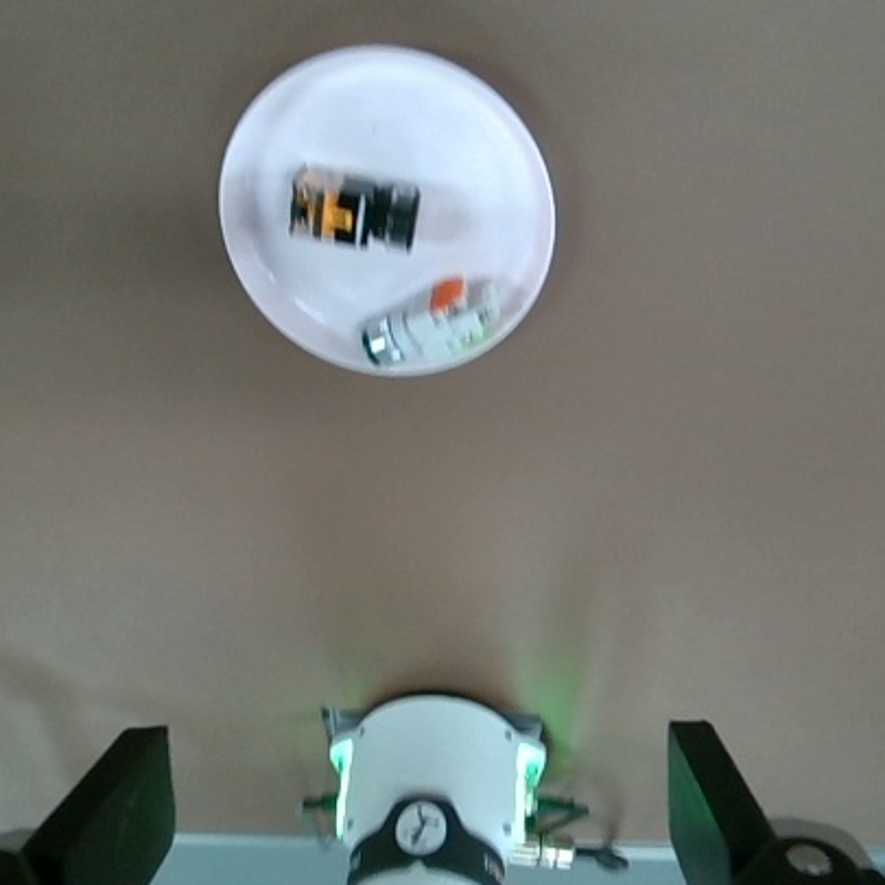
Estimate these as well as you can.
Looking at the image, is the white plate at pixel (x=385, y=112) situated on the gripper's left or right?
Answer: The white plate at pixel (x=385, y=112)? left.
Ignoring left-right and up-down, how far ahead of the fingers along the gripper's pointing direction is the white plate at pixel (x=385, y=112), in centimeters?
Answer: 30.4 centimeters ahead.
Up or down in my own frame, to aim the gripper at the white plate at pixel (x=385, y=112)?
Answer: Shift up.
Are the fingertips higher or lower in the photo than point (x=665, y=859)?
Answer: The fingertips are higher in the photo.
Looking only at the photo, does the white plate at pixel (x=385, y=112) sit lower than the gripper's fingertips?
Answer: No.
